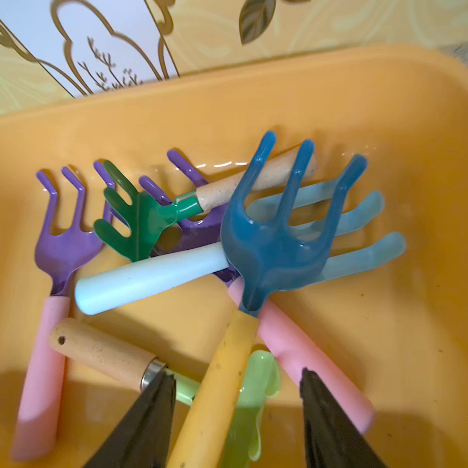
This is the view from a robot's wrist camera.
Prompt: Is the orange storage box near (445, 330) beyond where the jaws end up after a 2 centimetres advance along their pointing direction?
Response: yep

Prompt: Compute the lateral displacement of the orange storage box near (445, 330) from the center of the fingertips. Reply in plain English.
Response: 12.4 centimetres to the right to line up with the orange storage box near (445, 330).

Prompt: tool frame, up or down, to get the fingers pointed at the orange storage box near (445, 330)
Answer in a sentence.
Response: For pointing at the orange storage box near (445, 330), the required vertical shift in gripper coordinates is down.

